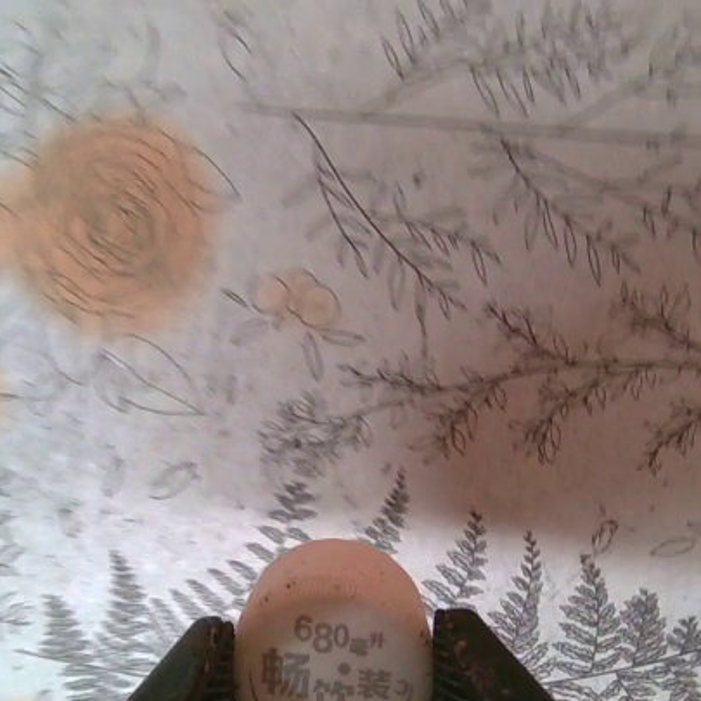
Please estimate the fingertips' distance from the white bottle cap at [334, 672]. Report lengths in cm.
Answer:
0.6 centimeters
